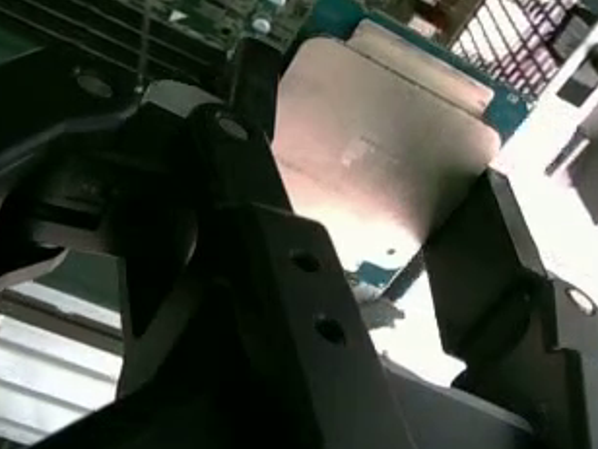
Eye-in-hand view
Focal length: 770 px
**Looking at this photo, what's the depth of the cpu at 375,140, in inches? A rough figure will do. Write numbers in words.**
six inches

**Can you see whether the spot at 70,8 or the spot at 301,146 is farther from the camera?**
the spot at 70,8

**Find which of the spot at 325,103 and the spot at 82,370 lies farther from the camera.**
the spot at 82,370

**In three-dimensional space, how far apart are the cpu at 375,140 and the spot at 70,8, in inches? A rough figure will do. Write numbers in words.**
ten inches

